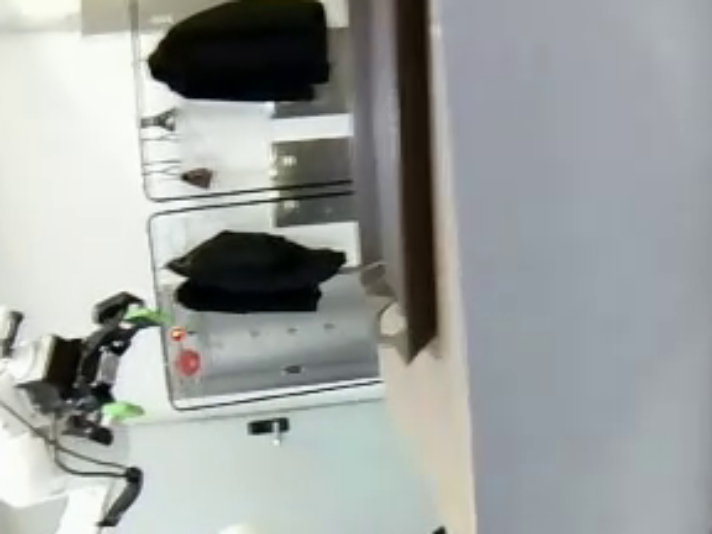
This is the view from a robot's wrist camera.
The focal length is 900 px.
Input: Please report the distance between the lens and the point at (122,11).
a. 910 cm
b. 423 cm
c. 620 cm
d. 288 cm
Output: b
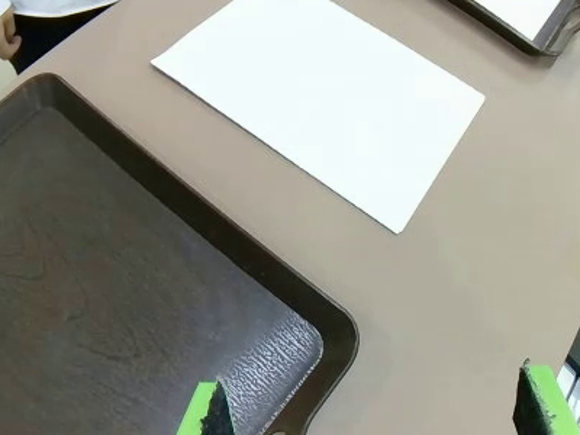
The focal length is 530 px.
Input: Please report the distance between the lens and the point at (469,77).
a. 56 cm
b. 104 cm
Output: a
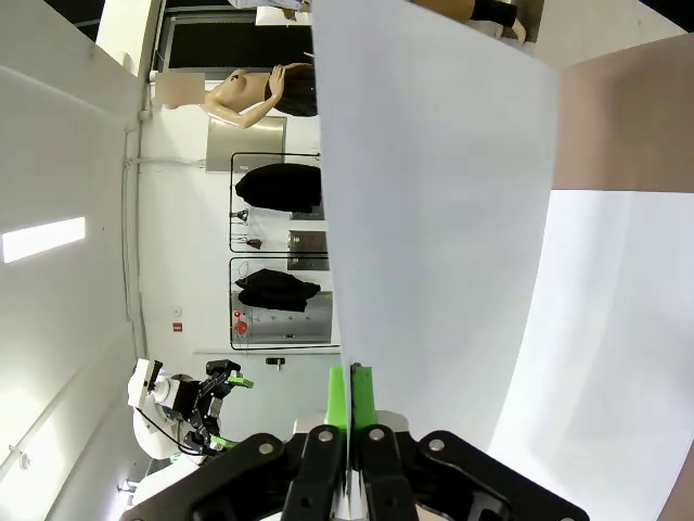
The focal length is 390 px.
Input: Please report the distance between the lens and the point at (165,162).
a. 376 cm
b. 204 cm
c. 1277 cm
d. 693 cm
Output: a
